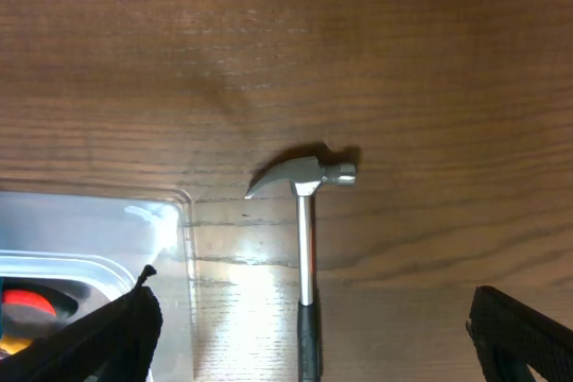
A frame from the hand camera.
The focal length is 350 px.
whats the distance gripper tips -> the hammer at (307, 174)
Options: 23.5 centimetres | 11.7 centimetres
11.7 centimetres

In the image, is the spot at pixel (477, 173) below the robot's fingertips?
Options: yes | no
no

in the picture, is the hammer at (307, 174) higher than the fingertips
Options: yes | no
yes

